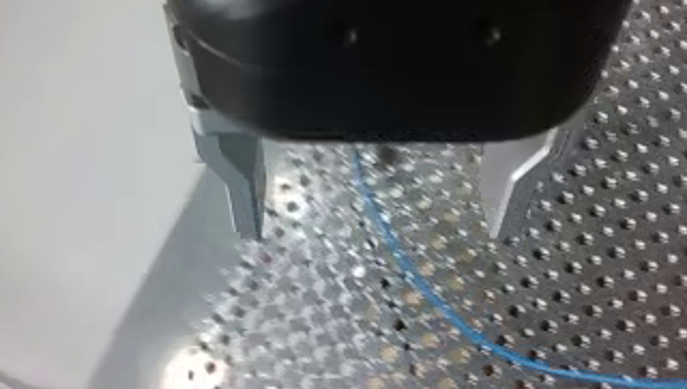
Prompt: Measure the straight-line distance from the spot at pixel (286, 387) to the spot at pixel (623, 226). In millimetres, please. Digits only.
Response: 238

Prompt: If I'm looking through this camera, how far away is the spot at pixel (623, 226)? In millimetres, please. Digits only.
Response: 419

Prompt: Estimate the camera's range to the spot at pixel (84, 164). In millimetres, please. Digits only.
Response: 480

